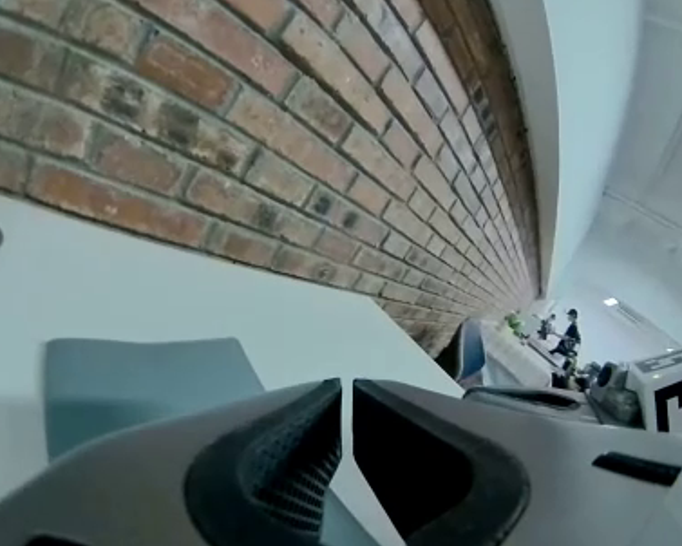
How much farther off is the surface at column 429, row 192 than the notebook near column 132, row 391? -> Something like 483 mm.
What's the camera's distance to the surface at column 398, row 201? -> It's roughly 589 mm from the lens.
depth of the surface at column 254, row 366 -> I'd say 269 mm.
